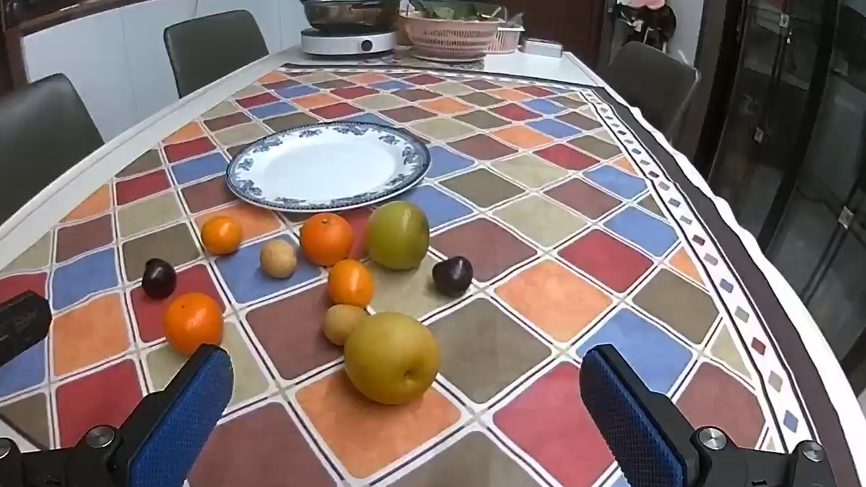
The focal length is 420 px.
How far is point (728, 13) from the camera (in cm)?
132.5
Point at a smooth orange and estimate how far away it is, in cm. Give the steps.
Location: (325, 233)
Edges: (300, 240), (353, 240)
Size in pixels = 353 - 300 = 53 px
Actual size ≈ 3.9 cm
Distance from the camera = focal length * actual size / size in pixels = 420 * 3.9 / 53 = 30.9 cm
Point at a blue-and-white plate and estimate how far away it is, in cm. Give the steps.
Location: (340, 165)
Edges: (227, 182), (428, 152)
Size in pixels = sqrt((428 - 227)^2 + (182 - 152)^2) = 203 px
Actual size ≈ 21.7 cm
Distance from the camera = focal length * actual size / size in pixels = 420 * 21.7 / 203 = 44.9 cm
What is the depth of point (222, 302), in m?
0.277
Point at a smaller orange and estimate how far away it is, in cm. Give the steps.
Location: (348, 280)
Edges: (328, 283), (373, 283)
Size in pixels = 373 - 328 = 45 px
Actual size ≈ 2.9 cm
Distance from the camera = focal length * actual size / size in pixels = 420 * 2.9 / 45 = 27.1 cm
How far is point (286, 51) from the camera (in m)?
1.096
